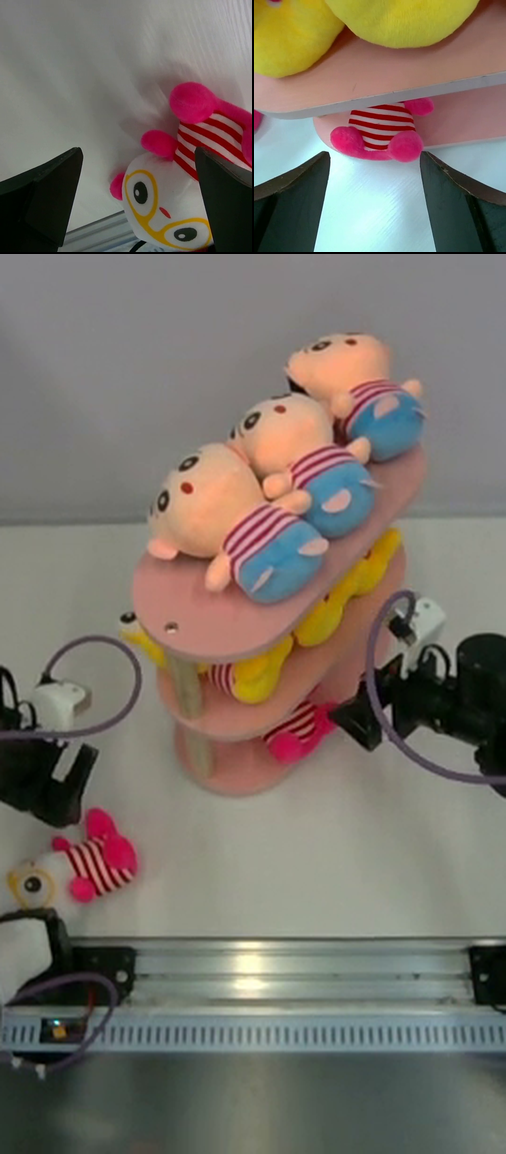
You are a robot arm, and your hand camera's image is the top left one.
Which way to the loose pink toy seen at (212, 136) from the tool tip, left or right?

Right

